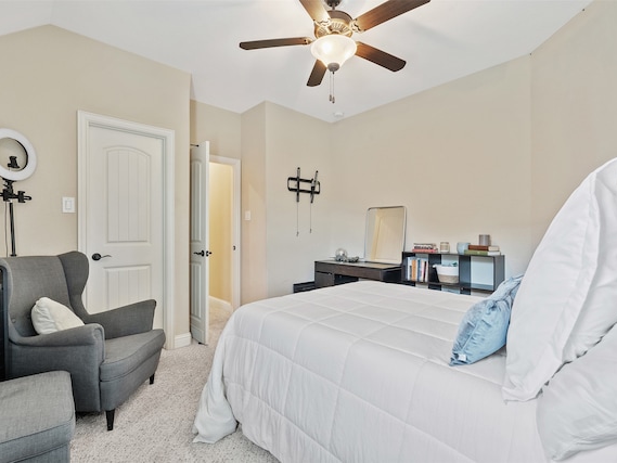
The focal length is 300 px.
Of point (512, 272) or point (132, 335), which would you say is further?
point (512, 272)

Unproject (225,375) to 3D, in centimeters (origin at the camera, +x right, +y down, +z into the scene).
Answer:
(-46, 80, 168)

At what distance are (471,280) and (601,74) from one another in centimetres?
194

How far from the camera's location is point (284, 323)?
148 cm

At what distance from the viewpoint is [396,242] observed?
377 centimetres

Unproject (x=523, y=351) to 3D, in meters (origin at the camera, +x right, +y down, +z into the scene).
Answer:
(0.61, 0.34, 0.85)

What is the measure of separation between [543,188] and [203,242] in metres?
3.19

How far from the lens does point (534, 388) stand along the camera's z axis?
0.80 metres

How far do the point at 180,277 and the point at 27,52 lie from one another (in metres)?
2.13

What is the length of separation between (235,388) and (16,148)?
93.0 inches

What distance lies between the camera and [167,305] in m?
2.97

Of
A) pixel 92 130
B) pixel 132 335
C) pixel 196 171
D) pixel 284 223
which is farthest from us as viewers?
pixel 284 223

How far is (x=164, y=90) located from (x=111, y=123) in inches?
24.4

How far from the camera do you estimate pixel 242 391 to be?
157 cm

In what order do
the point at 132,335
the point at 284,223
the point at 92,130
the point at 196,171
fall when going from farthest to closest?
the point at 284,223, the point at 196,171, the point at 92,130, the point at 132,335

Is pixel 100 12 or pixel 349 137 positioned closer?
pixel 100 12

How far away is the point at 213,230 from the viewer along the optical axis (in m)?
4.71

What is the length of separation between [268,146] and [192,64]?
120cm

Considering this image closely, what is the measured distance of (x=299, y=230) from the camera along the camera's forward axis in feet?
13.8

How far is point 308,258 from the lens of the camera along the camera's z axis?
14.0 ft

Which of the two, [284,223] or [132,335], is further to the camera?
[284,223]

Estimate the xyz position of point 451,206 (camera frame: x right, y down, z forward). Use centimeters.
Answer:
(157, -28, 332)

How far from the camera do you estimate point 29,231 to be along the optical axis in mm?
2283
